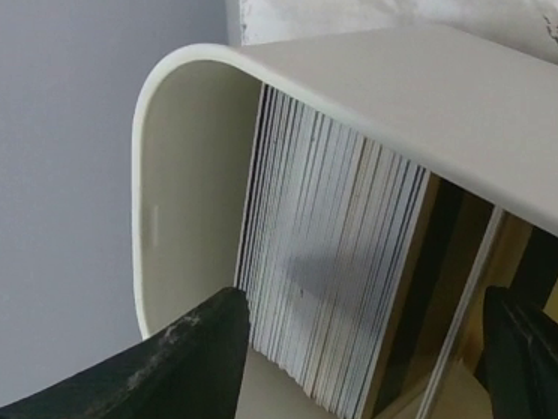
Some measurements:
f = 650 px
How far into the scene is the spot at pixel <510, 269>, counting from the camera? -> 154 mm.
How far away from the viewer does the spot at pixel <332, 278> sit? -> 148 mm.
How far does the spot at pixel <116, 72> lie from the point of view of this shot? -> 258 mm.
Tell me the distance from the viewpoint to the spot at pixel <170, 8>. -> 264 mm.
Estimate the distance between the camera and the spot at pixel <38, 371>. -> 270 mm.
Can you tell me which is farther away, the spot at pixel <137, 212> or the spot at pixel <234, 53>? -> The spot at pixel <137, 212>.
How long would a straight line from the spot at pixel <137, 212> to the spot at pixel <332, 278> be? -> 45 mm.
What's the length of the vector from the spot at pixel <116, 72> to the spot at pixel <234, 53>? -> 145 mm.
